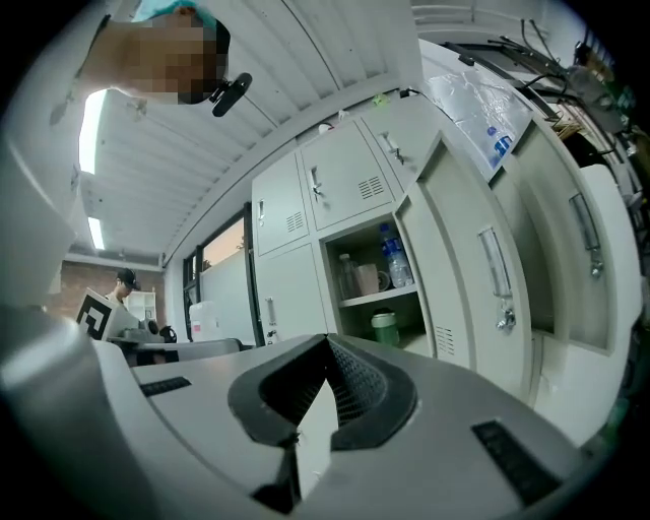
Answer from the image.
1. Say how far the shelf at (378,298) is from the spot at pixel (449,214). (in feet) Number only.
1.0
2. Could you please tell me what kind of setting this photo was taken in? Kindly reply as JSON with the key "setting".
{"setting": "indoor room with metal lockers"}
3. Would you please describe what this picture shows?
A wide-angle view from a gripper shows a room with pale metal lockers, one open compartment holding bottles and a mug, a person leaning in at the upper left, and another person in the background.
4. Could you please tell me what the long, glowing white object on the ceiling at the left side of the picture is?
A ceiling light.
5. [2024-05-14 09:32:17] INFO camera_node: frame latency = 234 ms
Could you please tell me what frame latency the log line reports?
The reported frame latency is 234 ms.
